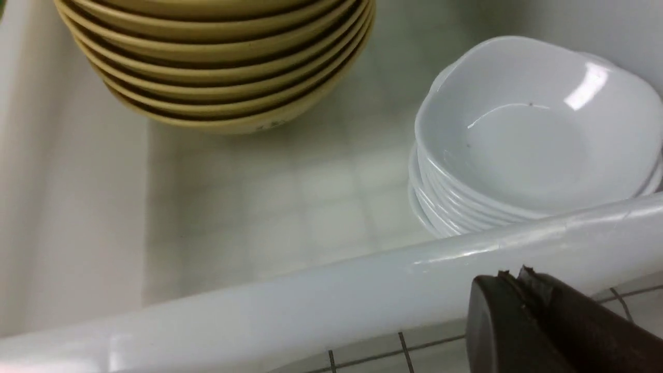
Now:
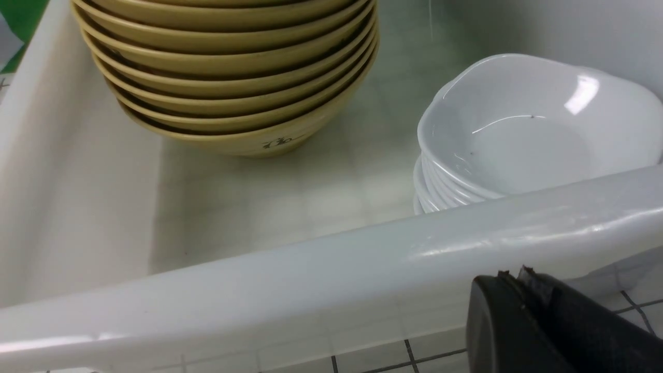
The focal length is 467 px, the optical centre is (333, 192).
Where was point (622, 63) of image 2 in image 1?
[626, 52]
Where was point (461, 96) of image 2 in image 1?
[459, 84]
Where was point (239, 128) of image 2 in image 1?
[230, 115]
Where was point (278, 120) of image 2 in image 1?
[271, 106]
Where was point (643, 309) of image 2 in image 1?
[625, 298]
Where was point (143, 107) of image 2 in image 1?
[129, 91]
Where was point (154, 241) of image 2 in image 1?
[148, 222]
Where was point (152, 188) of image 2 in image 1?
[142, 166]
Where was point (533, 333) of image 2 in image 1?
on the gripper
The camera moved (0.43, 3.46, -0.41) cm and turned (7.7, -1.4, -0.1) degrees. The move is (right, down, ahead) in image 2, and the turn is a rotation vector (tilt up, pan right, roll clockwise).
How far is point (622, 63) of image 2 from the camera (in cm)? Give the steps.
Same point in image 1: (626, 52)
Lens distortion: small
With the camera's turn undone = (626, 52) rotated by (-7.7, 1.4, 0.1) degrees = (633, 117)
Disparity in y = 117 - 63 = 54 px
Pixels from centre = 117 - 192 = -75 px
Depth = (focal length * move down - pixels from centre * move ahead) / disparity = (467 * 3.46 - (-75) * (-0.41)) / 54 = (1615.82 - 30.75) / 54 = 1585.07 / 54 = 29.4 cm
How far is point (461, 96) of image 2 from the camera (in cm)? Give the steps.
Same point in image 1: (459, 84)
Lens distortion: small
With the camera's turn undone = (459, 84) rotated by (-7.7, 1.4, 0.1) degrees = (469, 148)
Disparity in y = 148 - 96 = 52 px
Pixels from centre = 148 - 192 = -44 px
Depth = (focal length * move down - pixels from centre * move ahead) / disparity = (467 * 3.46 - (-44) * (-0.41)) / 52 = (1615.82 - 18.04) / 52 = 1597.78 / 52 = 30.7 cm
